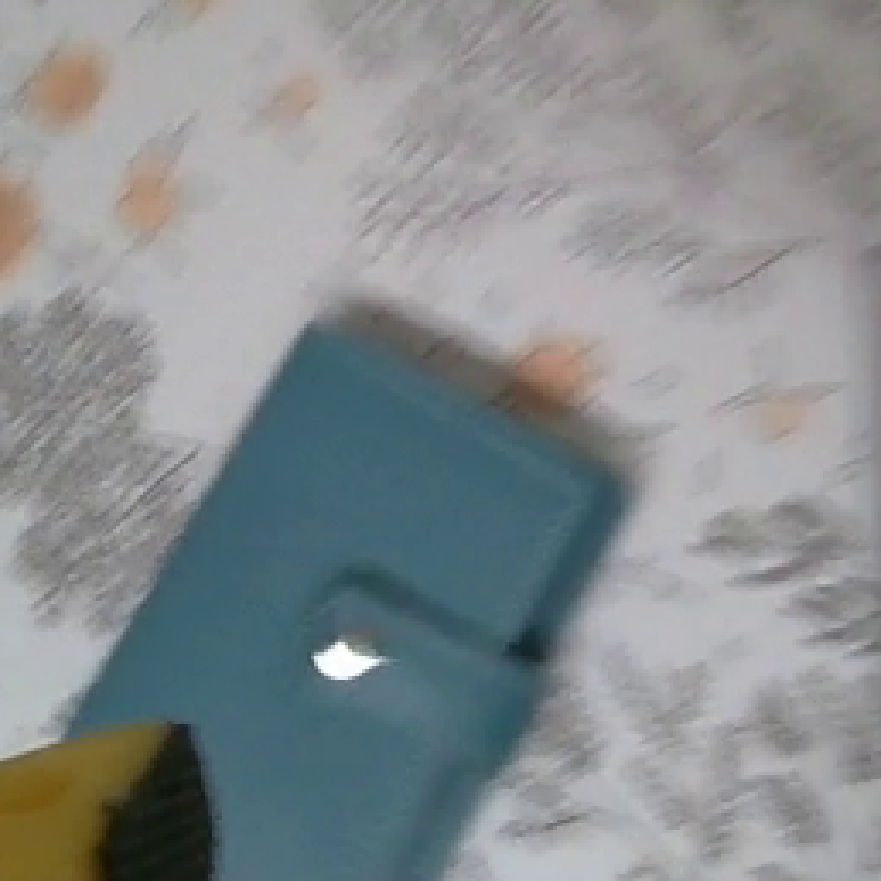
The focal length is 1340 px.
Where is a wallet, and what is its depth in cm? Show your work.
Location: (353, 616)
Edge pixels: (171, 550), (516, 737)
Span in pixels = √((516 - 171)² + (737 - 550)²) = 392 px
True span ≈ 8.0 cm
Distance = focal length · true span / span in pixels = 1340 · 8.0 / 392 = 27.3 cm
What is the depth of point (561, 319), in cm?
29.2
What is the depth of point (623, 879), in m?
0.261
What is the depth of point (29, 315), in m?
0.307
